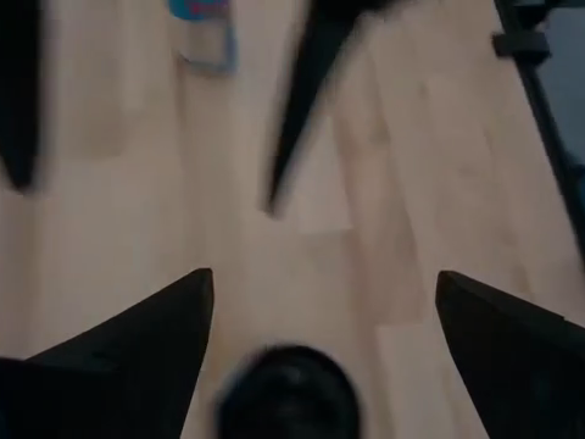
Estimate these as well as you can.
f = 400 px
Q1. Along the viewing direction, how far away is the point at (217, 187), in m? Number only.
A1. 0.332

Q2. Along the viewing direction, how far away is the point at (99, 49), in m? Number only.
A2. 0.363

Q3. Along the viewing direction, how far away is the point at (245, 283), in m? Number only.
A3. 0.310

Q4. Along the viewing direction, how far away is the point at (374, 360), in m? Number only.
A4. 0.301

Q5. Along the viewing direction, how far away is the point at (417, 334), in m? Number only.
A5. 0.310

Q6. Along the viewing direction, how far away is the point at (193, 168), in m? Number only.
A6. 0.336

